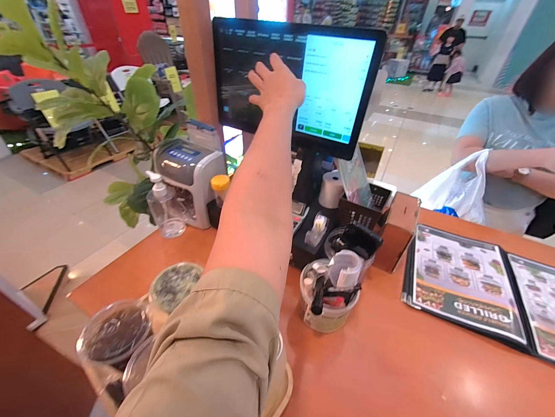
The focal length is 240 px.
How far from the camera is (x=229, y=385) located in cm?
12.6

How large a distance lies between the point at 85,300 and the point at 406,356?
685mm

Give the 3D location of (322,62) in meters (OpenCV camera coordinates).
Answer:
(0.088, -0.285, 0.460)

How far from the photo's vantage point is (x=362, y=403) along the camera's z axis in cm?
40.9

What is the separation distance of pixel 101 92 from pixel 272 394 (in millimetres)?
888

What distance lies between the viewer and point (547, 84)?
0.845m

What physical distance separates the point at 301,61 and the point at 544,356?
2.530 ft

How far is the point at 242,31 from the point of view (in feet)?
1.663

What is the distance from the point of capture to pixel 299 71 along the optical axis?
0.492 meters

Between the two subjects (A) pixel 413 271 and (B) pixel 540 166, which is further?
(B) pixel 540 166

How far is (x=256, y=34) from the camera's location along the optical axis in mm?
496

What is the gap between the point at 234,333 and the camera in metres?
0.138

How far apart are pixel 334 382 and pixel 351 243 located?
291mm

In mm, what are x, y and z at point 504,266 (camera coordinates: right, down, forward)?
(621, 158, 643)

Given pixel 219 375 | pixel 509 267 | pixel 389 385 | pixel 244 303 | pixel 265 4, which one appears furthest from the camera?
pixel 265 4

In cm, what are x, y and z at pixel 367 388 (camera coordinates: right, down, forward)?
(16.2, 32.5, 42.7)

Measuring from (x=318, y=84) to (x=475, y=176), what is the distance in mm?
768

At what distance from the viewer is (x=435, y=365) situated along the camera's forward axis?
1.496 ft

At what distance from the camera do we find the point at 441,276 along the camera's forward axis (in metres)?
0.618

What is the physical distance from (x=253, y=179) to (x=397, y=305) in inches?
20.32

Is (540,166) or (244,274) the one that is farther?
(540,166)

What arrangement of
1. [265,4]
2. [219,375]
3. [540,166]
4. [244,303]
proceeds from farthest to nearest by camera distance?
[265,4] > [540,166] > [244,303] > [219,375]

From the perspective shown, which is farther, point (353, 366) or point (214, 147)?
point (214, 147)
